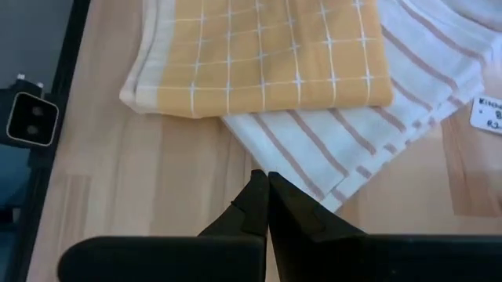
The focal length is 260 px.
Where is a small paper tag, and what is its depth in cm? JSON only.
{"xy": [489, 115], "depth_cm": 24.9}
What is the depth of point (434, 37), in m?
0.253
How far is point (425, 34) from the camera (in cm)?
25.6
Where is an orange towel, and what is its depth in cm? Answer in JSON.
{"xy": [270, 54], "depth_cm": 24.5}
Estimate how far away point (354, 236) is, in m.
0.038
